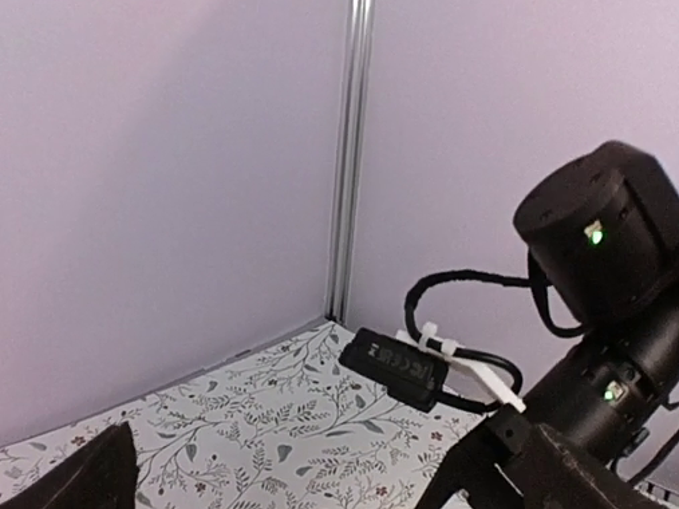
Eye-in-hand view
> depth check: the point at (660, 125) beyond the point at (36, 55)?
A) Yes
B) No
A
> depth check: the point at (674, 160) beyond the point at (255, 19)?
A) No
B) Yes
A
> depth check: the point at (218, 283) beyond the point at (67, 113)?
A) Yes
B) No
A
